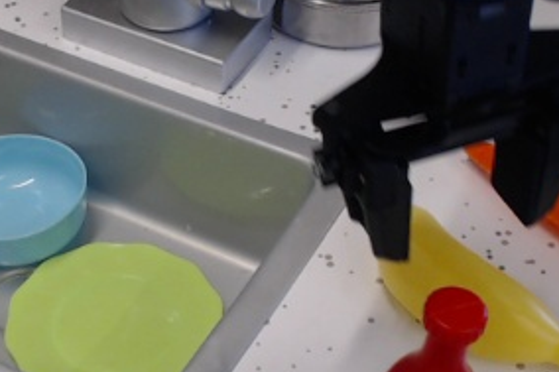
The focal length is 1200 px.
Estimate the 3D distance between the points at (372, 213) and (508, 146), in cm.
6.7
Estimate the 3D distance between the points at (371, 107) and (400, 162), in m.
0.021
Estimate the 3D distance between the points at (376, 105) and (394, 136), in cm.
2.0
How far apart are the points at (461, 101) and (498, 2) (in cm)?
4.2
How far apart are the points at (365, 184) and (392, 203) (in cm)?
1.3
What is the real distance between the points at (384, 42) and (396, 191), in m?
0.050
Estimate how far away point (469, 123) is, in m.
0.388
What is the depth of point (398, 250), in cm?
40.5
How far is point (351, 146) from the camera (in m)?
0.382
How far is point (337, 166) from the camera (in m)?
0.379
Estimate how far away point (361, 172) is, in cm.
38.0
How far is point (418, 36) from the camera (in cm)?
37.0
